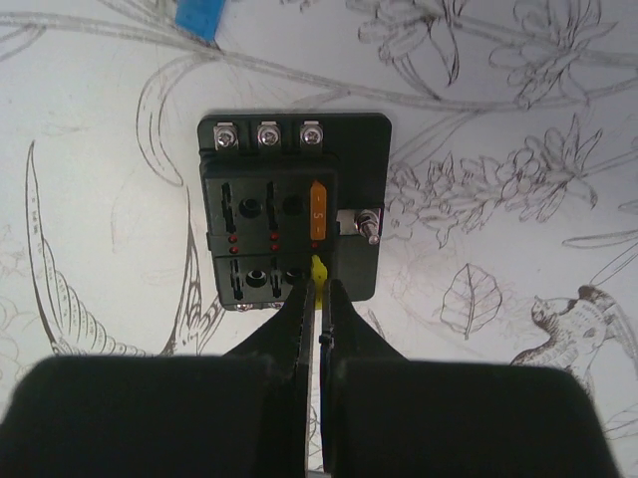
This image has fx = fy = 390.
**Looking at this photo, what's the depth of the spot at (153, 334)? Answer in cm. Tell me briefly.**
Roughly 18.4 centimeters.

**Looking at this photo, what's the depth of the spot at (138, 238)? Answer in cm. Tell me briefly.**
Roughly 15.9 centimeters.

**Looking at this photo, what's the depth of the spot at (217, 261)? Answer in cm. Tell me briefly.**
Roughly 14.7 centimeters.

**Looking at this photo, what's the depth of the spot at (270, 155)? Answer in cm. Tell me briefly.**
Roughly 13.9 centimeters.

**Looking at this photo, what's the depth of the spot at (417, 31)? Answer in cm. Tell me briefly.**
Roughly 13.5 centimeters.

